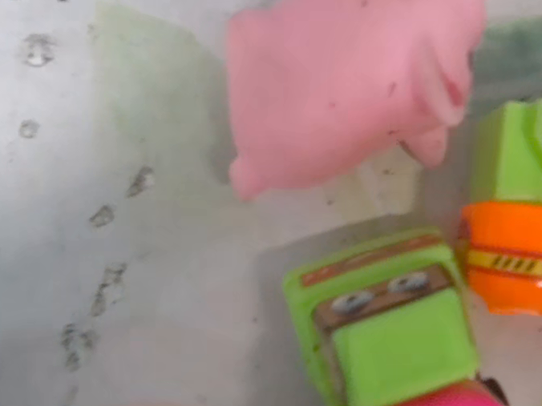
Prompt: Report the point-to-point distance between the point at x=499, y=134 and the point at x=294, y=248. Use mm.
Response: Approx. 42 millimetres.

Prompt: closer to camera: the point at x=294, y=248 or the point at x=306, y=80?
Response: The point at x=306, y=80.

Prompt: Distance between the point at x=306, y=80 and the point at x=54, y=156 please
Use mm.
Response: Approx. 53 millimetres.

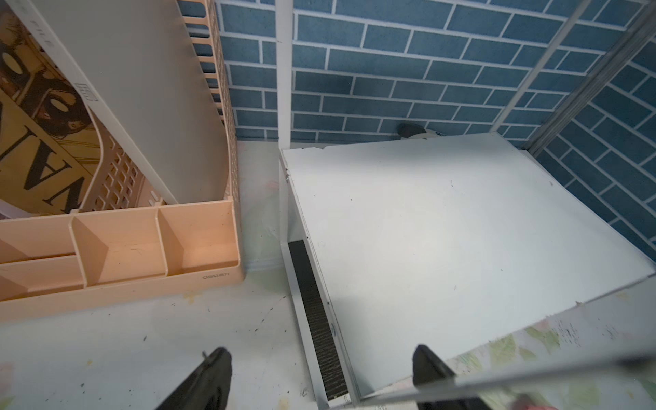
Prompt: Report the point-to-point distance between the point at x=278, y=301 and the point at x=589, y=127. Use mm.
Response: Approx. 818 millimetres.

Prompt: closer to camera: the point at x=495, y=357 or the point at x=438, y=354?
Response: The point at x=438, y=354.

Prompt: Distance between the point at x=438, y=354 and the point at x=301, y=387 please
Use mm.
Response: Approx. 186 millimetres.

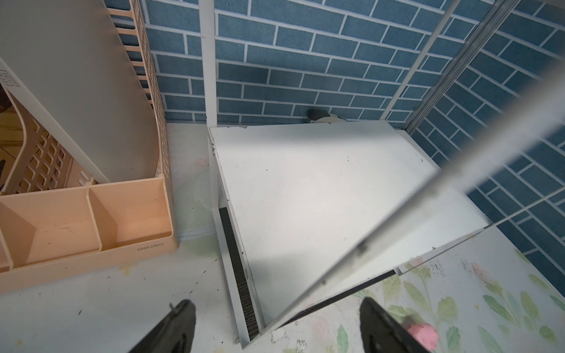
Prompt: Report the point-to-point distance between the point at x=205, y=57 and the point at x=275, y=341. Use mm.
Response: Approx. 319 millimetres.

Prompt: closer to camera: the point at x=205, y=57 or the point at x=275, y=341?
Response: The point at x=205, y=57.

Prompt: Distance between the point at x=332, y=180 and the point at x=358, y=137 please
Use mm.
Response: Approx. 103 millimetres.

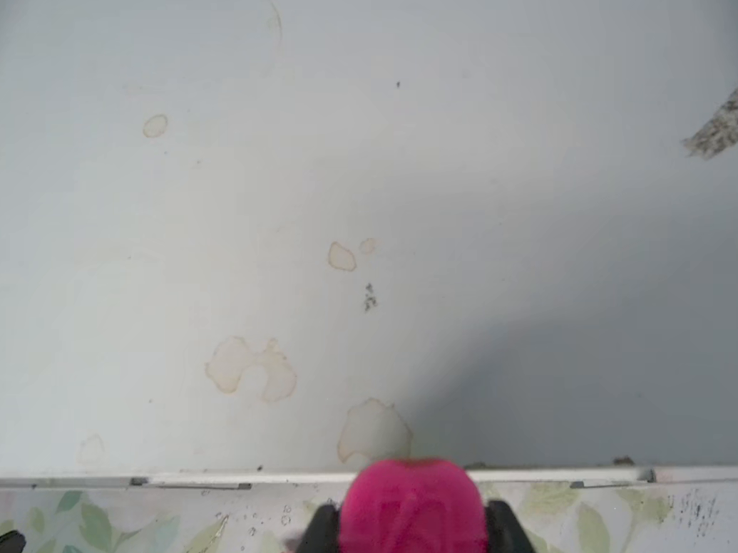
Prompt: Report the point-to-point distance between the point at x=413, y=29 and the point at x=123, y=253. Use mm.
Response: Approx. 118 millimetres.

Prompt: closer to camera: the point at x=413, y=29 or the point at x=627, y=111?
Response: The point at x=627, y=111.

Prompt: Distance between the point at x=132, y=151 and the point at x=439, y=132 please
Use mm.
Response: Approx. 102 millimetres.

